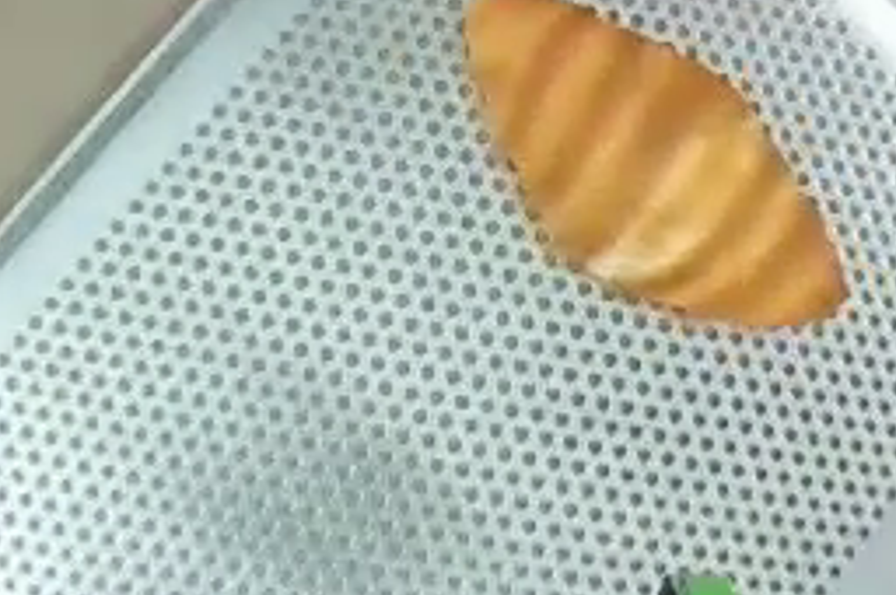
Input: To pick up the bread at pixel <656, 180>, how wide is it across? Roughly is fine. Reply in plain English.
Output: About 3 inches, judging by the image.
Input: Whats the length of the bread at pixel <656, 180>
Roughly is fine. Reply in plain English.
Output: Roughly 5 inches.
Input: how far away is the bread at pixel <656, 180> from the camera in this shot
Roughly is fine. Reply in plain English.
Output: Roughly 14 inches.
